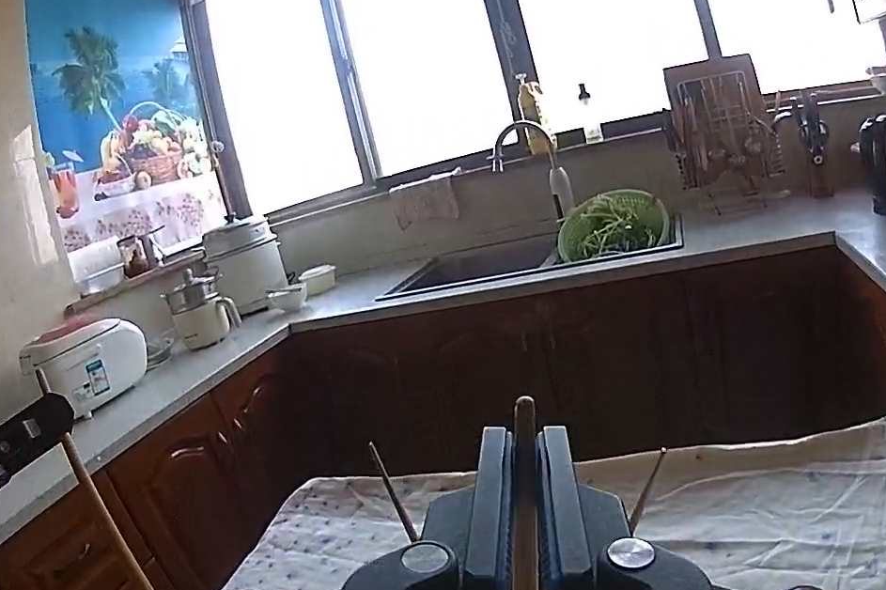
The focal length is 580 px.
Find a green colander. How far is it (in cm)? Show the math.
Position in the image: (627, 220)
Endpoints: (559, 232), (668, 213)
Apparent span = √((668 − 559)² + (232 − 213)²) = 111 px
Actual span ≈ 30.7 cm
Depth = focal length × actual span / apparent span = 580 × 30.7 / 111 = 160.4 cm
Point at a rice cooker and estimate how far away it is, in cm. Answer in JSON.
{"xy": [89, 360], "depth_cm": 110.3}
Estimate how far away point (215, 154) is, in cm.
222.3
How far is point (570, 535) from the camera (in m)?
0.09
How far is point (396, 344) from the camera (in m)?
1.48
